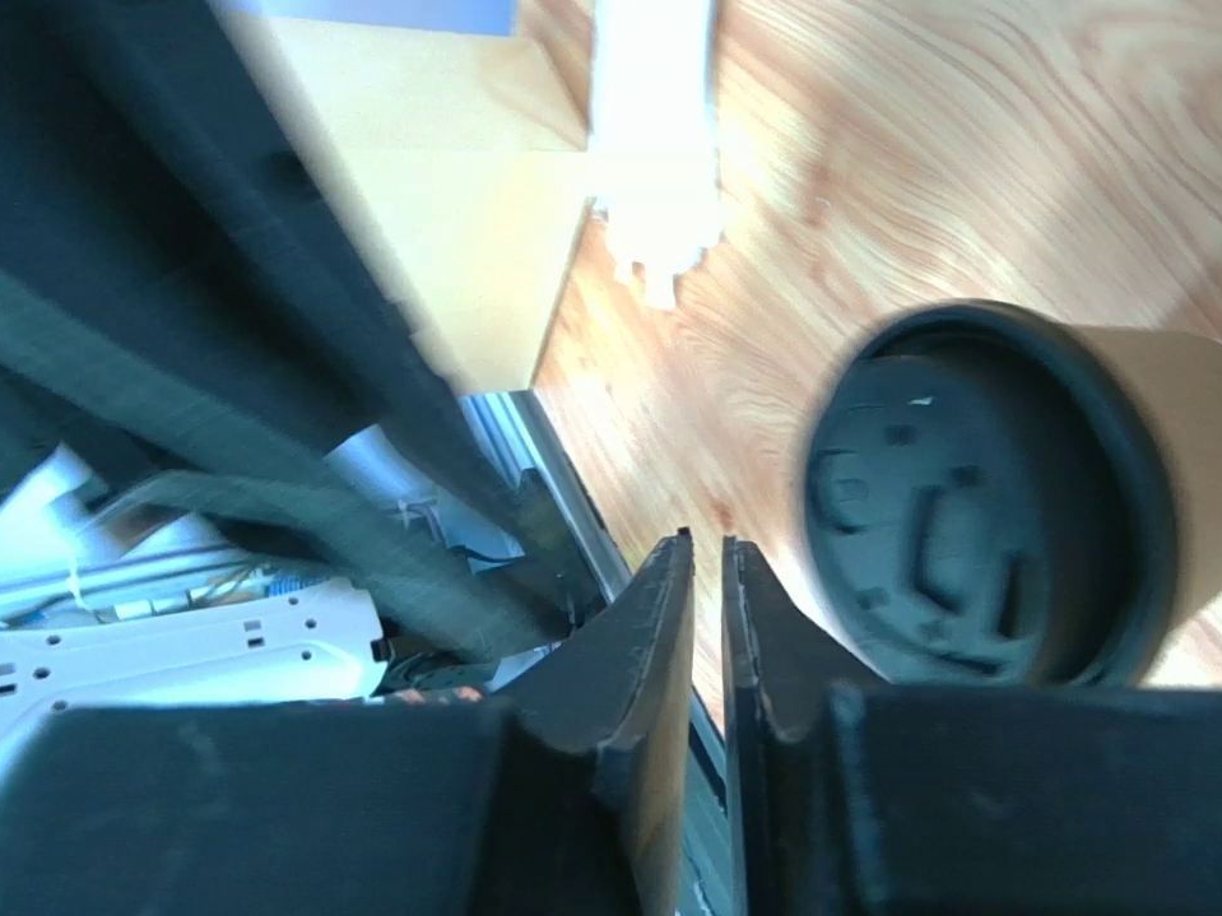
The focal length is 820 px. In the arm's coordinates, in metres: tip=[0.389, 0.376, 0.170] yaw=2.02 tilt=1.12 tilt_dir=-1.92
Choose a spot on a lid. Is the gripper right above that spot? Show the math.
Lid: at (991, 517)
Where the gripper would land: (871, 514)
Gap right in the image ≈ 0.032 m
Gap up in the image ≈ 0.007 m
Image right, in the arm's axes = (cos(yaw), sin(yaw)) = (cos(2.02), sin(2.02)) = (-0.434, 0.901)
Image up, in the arm's axes = (-sin(yaw), cos(yaw)) = (-0.901, -0.434)
Move = gap right × image right + gap up × image up = 0.032 × (-0.434, 0.901) + 0.007 × (-0.901, -0.434) = (-0.020, 0.026) m
Goal = tip + move = (0.389, 0.376) + (-0.020, 0.026) = (0.369, 0.402) m
Distance to move = √((-0.020)² + 0.026²) = 0.033 m
Lined up (within 0.02 m)? 0.033 ≥ 0.02, so no
